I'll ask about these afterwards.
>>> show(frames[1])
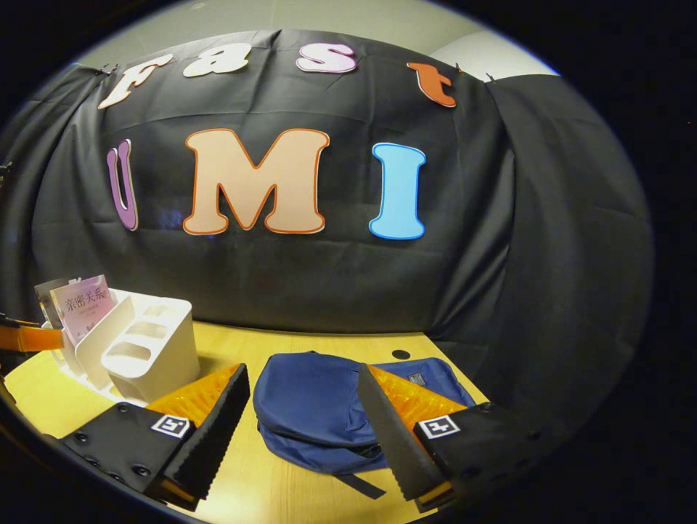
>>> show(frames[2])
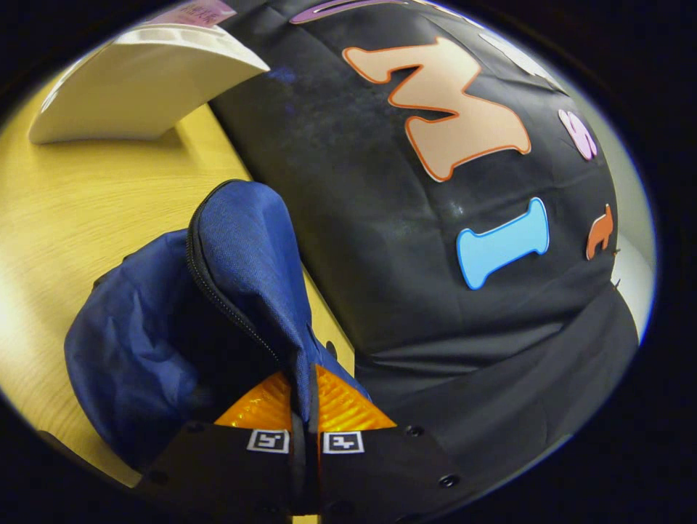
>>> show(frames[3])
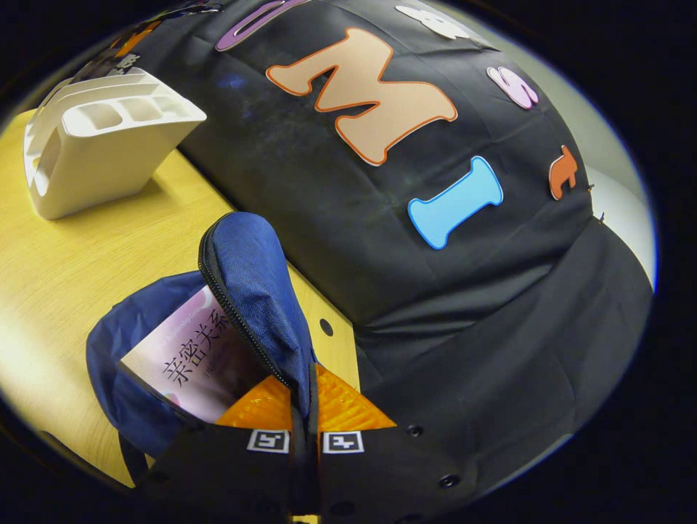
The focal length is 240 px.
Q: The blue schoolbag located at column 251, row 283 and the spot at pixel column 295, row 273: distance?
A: A string stretched from the blue schoolbag located at column 251, row 283 to the spot at pixel column 295, row 273 would measure 515 millimetres.
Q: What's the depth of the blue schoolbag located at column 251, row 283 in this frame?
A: The distance between the lens and the blue schoolbag located at column 251, row 283 is 98 millimetres.
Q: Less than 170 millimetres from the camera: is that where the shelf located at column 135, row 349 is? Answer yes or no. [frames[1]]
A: no
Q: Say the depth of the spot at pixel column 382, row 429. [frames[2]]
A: Looking through the camera, the spot at pixel column 382, row 429 is about 63 millimetres away.
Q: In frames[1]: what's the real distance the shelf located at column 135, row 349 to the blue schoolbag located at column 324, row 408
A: Straight-line distance, the shelf located at column 135, row 349 to the blue schoolbag located at column 324, row 408: 329 millimetres.
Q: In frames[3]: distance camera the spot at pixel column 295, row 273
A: The spot at pixel column 295, row 273 lies at roughly 604 millimetres from the camera.
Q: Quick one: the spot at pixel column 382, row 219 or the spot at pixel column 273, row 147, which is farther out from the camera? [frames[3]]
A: Of the two, the spot at pixel column 273, row 147 and the spot at pixel column 382, row 219, the farther is the spot at pixel column 382, row 219.
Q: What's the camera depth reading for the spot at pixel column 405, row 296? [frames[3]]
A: Measured from the camera, the spot at pixel column 405, row 296 is 653 millimetres away.
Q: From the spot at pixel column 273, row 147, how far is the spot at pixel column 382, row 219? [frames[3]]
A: The actual distance between the spot at pixel column 273, row 147 and the spot at pixel column 382, row 219 is close to 316 millimetres.
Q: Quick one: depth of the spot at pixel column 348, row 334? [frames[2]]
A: Measured from the camera, the spot at pixel column 348, row 334 is 588 millimetres away.
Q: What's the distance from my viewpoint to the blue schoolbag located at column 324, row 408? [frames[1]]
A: The z-distance from the camera to the blue schoolbag located at column 324, row 408 is 295 millimetres.
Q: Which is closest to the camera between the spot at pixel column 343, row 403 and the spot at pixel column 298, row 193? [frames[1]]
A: For the spot at pixel column 343, row 403 versus the spot at pixel column 298, row 193, closer to the camera is the spot at pixel column 343, row 403.
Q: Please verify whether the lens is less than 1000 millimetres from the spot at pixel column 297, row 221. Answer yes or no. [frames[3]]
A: yes
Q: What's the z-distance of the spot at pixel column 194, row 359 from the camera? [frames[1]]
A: From where the picture was taken, the spot at pixel column 194, row 359 is about 353 millimetres away.
